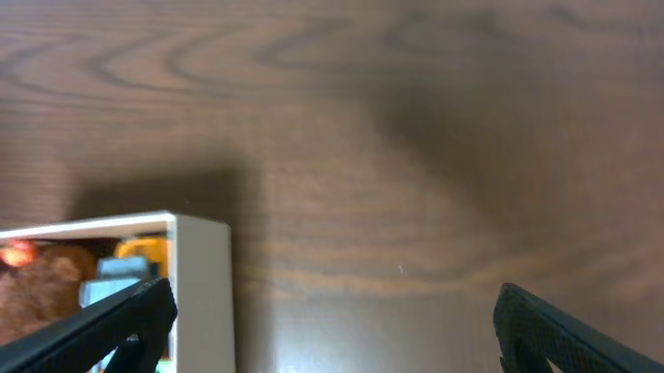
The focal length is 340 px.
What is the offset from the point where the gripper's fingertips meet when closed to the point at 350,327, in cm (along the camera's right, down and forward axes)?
(1.9, 9.0, 19.9)

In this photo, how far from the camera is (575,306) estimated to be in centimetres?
28.0

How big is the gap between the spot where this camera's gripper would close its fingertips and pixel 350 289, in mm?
215

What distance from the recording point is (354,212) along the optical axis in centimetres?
31.4

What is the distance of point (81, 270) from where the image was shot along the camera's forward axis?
26.4 centimetres

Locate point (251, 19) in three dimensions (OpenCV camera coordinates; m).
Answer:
(-0.085, -0.182, 0.367)

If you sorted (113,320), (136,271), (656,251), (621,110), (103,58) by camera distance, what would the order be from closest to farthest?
(113,320)
(136,271)
(656,251)
(621,110)
(103,58)

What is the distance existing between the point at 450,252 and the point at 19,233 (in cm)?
33.3

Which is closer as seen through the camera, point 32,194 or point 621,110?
point 621,110

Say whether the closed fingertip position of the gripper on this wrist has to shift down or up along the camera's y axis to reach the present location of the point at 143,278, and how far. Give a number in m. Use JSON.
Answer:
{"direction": "down", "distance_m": 0.035}

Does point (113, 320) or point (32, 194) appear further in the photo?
point (32, 194)

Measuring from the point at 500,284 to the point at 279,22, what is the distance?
0.34 metres

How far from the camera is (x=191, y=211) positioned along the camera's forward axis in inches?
13.01

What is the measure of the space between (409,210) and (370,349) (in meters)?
0.13

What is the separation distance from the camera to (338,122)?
1.095ft

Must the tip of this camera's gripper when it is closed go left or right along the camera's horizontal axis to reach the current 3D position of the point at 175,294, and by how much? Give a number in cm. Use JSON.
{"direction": "left", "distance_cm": 9.8}

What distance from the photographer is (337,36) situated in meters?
0.35

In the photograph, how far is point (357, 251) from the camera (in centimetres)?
30.7

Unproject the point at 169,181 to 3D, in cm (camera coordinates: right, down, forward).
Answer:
(-16.1, -0.3, 33.9)

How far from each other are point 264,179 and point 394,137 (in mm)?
133

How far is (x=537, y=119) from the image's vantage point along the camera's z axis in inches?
12.42

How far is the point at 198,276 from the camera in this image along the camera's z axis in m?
0.25

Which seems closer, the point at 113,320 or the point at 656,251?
the point at 113,320

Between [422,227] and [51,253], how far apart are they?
1.008ft

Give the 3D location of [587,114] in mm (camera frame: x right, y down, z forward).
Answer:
(242, -66, 312)

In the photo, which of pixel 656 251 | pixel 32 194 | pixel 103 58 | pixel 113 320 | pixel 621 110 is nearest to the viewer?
pixel 113 320

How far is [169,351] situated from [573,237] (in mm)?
342
